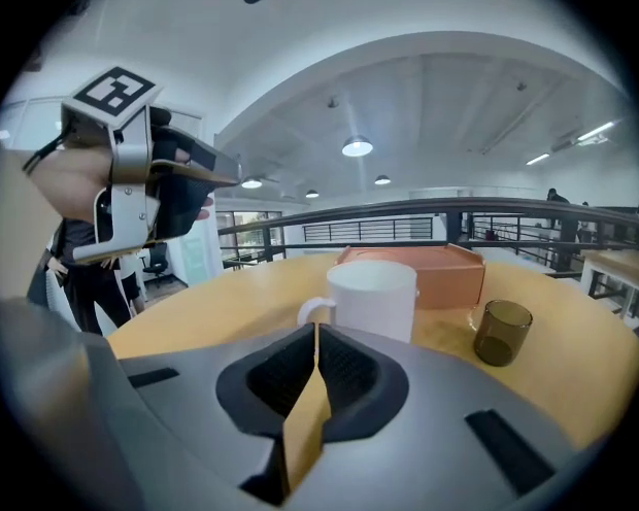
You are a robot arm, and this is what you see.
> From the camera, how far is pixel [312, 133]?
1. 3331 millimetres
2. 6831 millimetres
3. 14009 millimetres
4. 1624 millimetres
1.
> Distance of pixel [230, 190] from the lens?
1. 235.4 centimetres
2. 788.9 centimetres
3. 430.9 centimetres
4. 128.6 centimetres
3.
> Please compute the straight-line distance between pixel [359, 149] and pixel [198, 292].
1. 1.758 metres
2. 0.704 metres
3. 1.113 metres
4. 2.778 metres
4.
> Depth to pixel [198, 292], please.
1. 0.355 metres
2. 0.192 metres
1.
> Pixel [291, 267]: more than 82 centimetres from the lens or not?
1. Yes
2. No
2.
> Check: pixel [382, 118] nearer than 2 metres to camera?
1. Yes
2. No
2.
